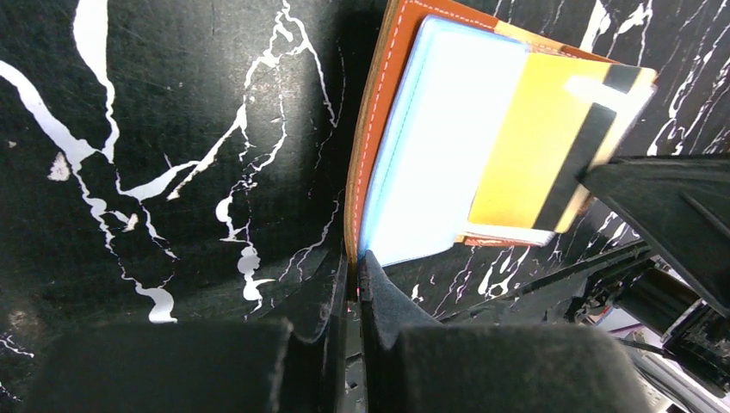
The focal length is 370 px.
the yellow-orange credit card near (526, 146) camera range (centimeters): 16
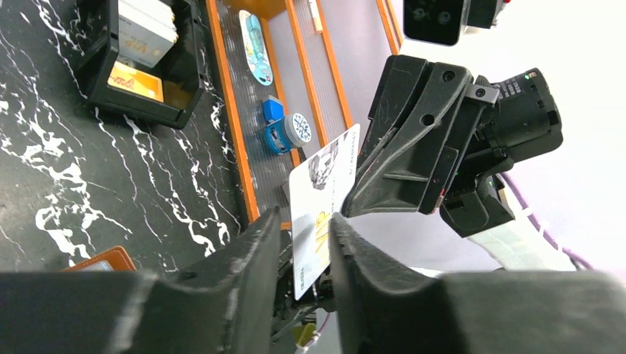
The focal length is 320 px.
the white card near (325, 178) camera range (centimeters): 15
